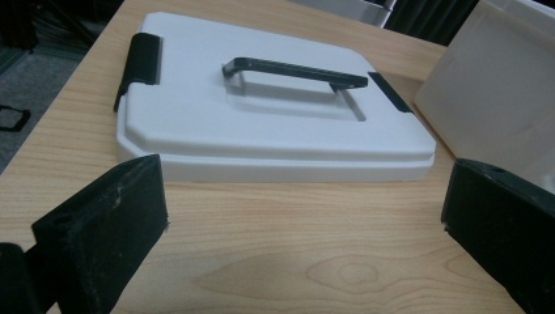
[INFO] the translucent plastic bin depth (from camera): 0.238 m
